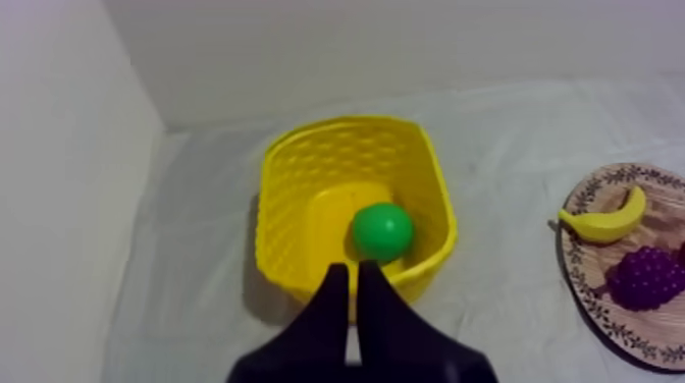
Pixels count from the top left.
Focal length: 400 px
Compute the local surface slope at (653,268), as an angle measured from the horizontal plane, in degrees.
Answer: 4
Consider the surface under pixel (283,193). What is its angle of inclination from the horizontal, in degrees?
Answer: 79
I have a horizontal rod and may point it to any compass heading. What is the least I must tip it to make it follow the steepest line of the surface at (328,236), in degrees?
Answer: 1
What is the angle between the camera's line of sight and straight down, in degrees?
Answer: 41
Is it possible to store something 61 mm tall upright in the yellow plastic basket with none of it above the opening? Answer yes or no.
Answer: Yes.
